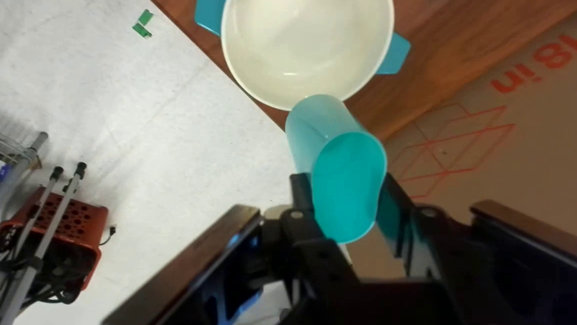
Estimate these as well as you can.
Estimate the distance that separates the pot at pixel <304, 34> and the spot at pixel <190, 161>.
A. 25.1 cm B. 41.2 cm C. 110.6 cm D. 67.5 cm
C
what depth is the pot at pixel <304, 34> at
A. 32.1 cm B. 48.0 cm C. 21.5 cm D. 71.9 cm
A
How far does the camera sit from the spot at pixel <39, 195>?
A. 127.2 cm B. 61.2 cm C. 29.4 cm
A
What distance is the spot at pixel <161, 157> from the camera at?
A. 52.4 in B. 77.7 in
A
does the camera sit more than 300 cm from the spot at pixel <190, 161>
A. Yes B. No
B
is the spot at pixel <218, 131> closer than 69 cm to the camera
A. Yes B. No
B
